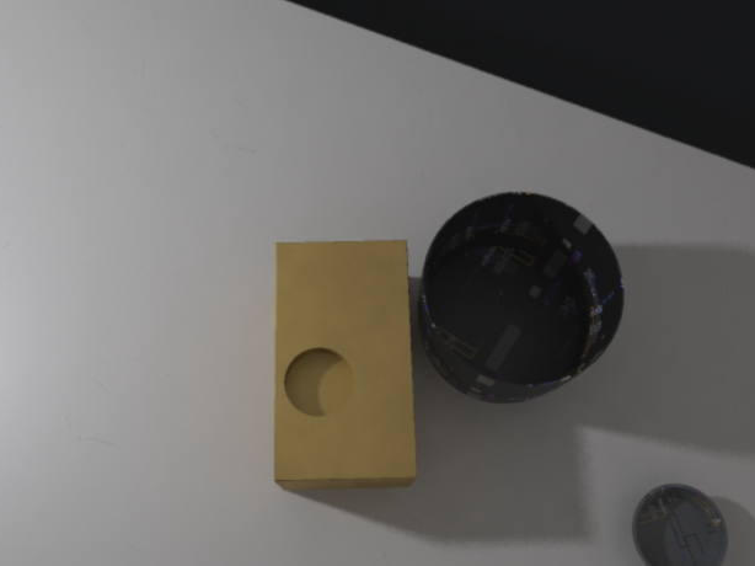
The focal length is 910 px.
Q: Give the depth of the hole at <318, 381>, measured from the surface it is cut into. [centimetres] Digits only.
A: 1.5
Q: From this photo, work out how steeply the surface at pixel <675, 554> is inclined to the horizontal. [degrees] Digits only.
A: 0
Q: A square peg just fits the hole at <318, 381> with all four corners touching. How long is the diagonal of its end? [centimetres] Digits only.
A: 3.9
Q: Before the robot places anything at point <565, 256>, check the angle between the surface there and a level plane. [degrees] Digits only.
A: 86
